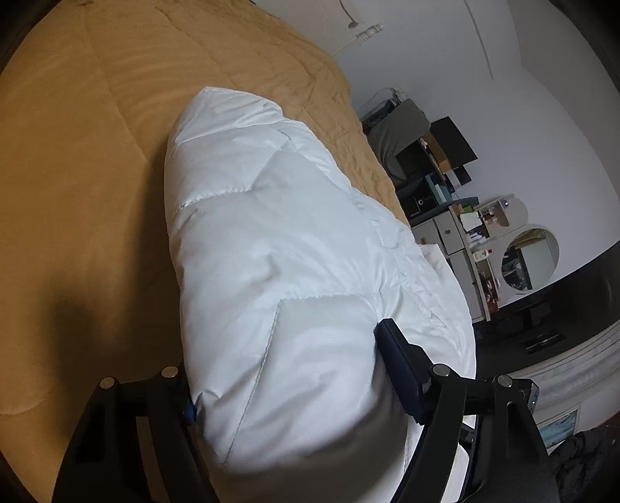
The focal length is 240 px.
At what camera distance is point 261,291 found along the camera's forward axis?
87mm

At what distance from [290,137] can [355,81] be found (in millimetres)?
1844

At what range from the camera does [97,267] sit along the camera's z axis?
0.465ft

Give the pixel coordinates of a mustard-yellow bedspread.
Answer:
[77, 154]

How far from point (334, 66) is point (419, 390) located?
153.4 centimetres

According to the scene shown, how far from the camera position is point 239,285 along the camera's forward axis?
0.281 feet

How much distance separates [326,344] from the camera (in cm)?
8.4

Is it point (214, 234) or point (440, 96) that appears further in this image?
point (440, 96)

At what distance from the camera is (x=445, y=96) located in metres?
1.520

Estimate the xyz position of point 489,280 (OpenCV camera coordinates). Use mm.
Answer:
(1279, 136, 1284)

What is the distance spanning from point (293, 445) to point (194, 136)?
0.601 feet

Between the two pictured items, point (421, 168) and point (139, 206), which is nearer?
point (139, 206)

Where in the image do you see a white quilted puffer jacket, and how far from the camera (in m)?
[271,252], 0.098 m

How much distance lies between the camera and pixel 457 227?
130.5 centimetres

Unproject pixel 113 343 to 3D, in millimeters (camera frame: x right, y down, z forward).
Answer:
(-144, 63, 131)

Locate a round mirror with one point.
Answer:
[531,258]

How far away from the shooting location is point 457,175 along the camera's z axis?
1561mm

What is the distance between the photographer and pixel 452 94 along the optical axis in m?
1.468

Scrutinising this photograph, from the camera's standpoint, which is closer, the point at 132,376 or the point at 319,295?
the point at 319,295

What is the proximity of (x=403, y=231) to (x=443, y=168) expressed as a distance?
168.8 centimetres
